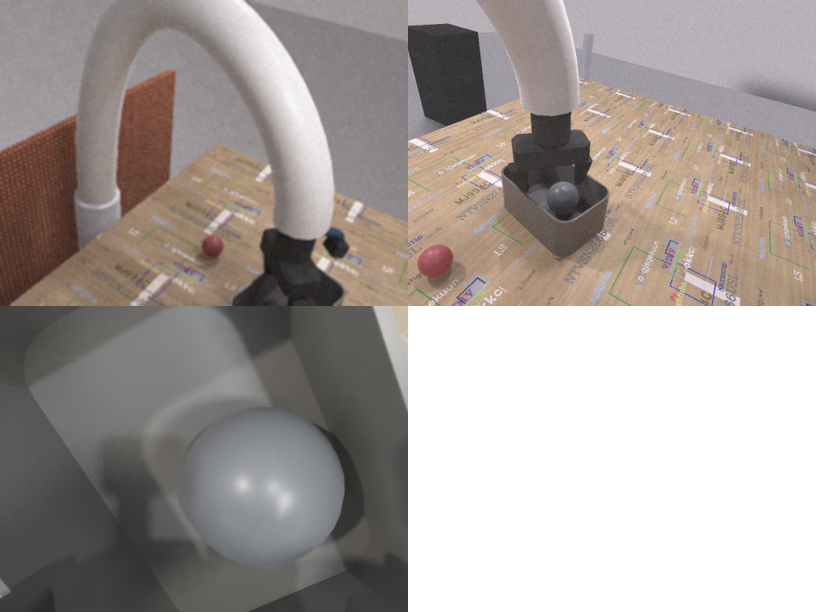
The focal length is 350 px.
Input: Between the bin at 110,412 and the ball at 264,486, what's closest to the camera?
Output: The ball.
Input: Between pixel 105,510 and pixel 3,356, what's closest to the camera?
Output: Pixel 3,356.
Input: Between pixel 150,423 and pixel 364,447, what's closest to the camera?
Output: Pixel 364,447.
